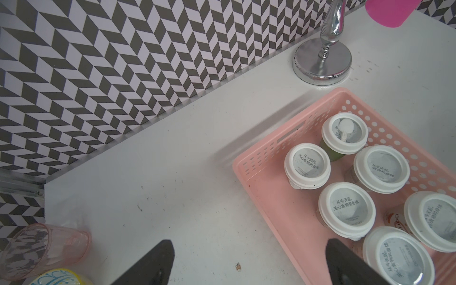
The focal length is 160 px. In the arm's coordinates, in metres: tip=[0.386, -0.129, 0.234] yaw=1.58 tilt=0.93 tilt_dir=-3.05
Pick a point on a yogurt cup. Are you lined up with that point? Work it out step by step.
Yogurt cup: pixel (425, 217)
Spot straight below the gripper: (252, 237)
Offset right in the image ≈ 0.246 m
Offset up in the image ≈ 0.024 m
Image right, in the arm's axes = (cos(yaw), sin(yaw)) = (cos(1.58), sin(1.58)) = (-0.009, 1.000)
Image up, in the arm's axes = (-sin(yaw), cos(yaw)) = (-1.000, -0.009)
Move = offset right · image right + offset up · image up = 0.246 · (-0.009, 1.000) + 0.024 · (-1.000, -0.009) = (-0.026, 0.246) m
Target = tip + move = (0.386, -0.129) + (-0.026, 0.246) = (0.360, 0.117) m
Length of the move = √((-0.026)² + 0.246²) = 0.247 m
Lined up (within 0.02 m)? 0.247 ≥ 0.02, so no
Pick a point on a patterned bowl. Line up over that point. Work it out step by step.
Patterned bowl: pixel (59, 276)
Spot straight below the gripper: (252, 237)
Offset right in the image ≈ -0.285 m
Offset up in the image ≈ -0.048 m
Image right, in the arm's axes = (cos(yaw), sin(yaw)) = (cos(1.58), sin(1.58)) = (-0.009, 1.000)
Image up, in the arm's axes = (-sin(yaw), cos(yaw)) = (-1.000, -0.009)
Move = offset right · image right + offset up · image up = -0.285 · (-0.009, 1.000) + (-0.048) · (-1.000, -0.009) = (0.051, -0.285) m
Target = tip + move = (0.386, -0.129) + (0.051, -0.285) = (0.437, -0.414) m
Length of the move = √(0.051² + (-0.285)²) = 0.290 m
Lined up already (within 0.02 m)? 0.290 ≥ 0.02, so no
